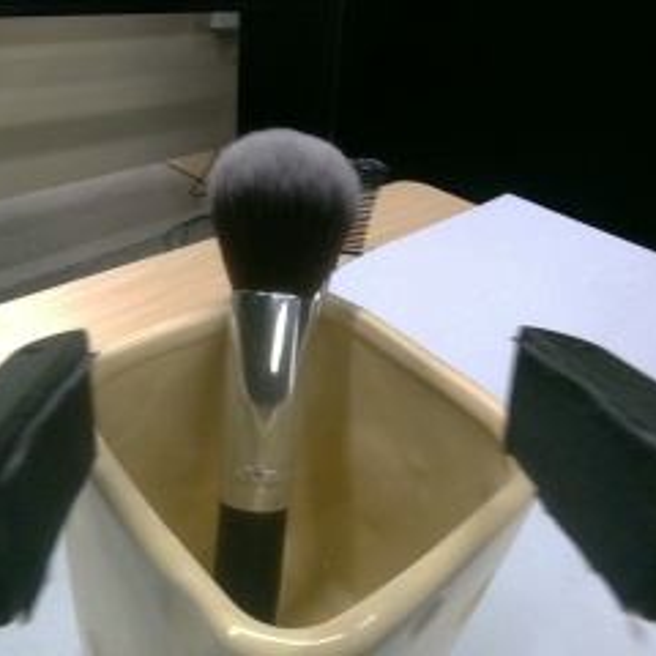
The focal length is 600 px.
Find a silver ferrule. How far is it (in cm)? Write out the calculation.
Position in the image: (274, 318)
Edge pixels: (254, 510), (276, 293)
Apparent span = √((276 − 254)² + (510 − 293)²) = 218 px
True span ≈ 5.0 cm
Distance from the camera = focal length × true span ÷ apparent span = 600 × 5.0 ÷ 218 = 13.8 cm
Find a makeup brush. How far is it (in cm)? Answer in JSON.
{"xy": [285, 181], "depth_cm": 12.8}
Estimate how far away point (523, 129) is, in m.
0.990
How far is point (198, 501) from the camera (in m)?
0.168
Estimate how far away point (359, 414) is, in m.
0.159
